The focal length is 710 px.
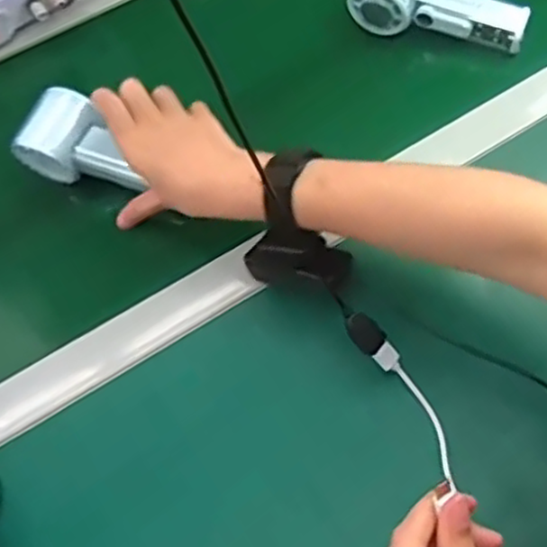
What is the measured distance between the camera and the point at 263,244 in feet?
1.581

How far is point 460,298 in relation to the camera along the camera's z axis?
1.576 ft

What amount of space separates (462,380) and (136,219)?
0.278m

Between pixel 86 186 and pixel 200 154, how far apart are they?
16.3 centimetres

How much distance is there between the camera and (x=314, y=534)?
477mm

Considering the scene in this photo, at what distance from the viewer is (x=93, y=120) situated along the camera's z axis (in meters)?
0.579

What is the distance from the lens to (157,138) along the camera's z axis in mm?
516

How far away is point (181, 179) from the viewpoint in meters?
0.500

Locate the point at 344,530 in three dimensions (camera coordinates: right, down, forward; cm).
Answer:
(4.8, 15.9, 47.2)

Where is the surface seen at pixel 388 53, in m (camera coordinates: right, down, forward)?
(0.106, -0.203, 0.625)

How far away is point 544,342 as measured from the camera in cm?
46.9

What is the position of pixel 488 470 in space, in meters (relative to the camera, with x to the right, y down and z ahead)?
(0.138, 0.124, 0.457)

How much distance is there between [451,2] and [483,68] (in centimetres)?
6.9

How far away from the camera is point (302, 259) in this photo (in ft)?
1.580

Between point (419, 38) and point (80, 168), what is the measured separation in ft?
1.020

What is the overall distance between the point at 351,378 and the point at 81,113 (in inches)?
11.68

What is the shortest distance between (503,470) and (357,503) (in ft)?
0.313

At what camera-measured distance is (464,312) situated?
0.480 m
